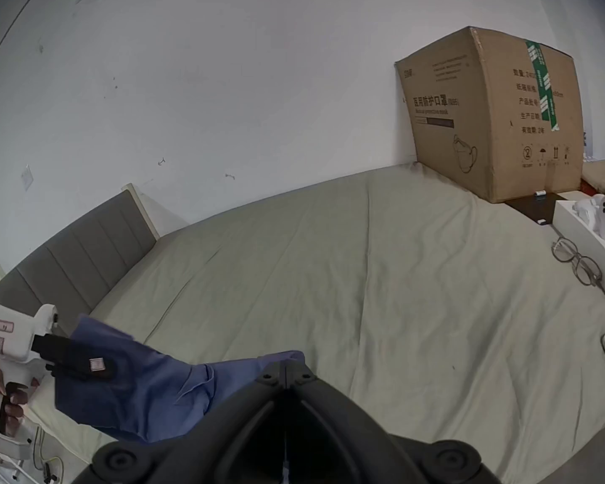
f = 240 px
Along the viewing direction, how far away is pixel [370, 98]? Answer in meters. 0.96 meters
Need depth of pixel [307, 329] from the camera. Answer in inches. 15 inches
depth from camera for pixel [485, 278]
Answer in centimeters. 35 centimeters
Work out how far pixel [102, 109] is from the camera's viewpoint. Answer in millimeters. 909 millimeters
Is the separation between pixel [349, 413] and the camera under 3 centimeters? no
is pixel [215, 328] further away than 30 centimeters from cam yes
